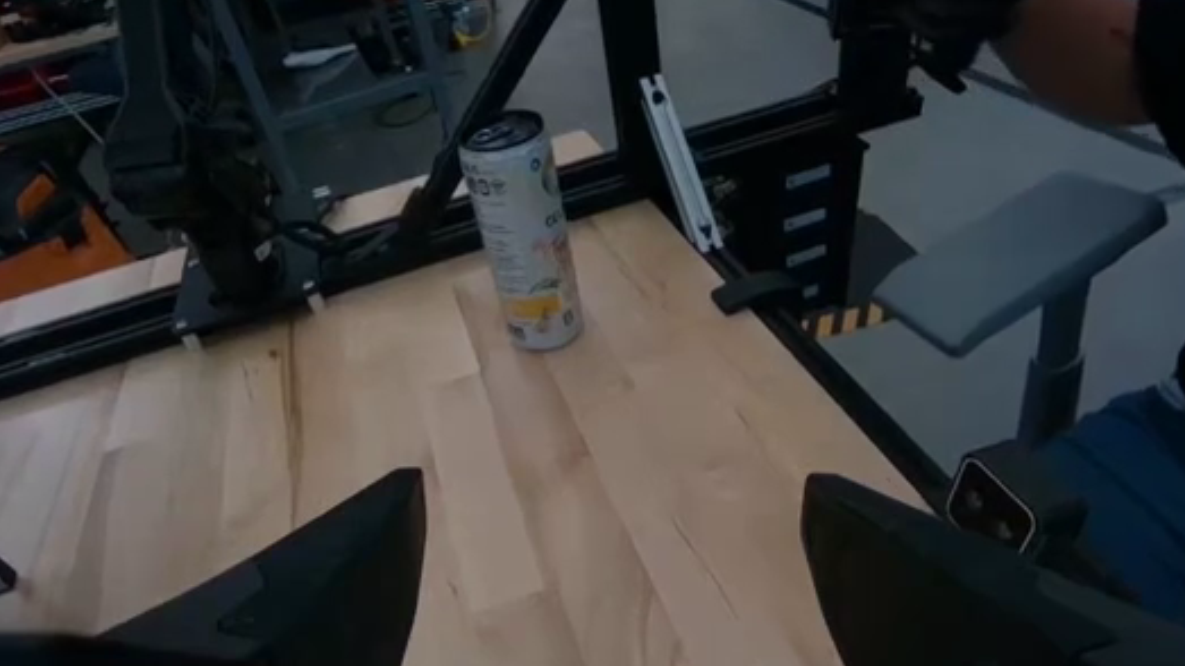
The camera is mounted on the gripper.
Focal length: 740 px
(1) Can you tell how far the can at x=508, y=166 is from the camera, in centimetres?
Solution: 43.5cm
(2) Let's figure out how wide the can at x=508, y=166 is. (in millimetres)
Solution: 55mm
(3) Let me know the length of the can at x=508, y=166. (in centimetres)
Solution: 15.8cm
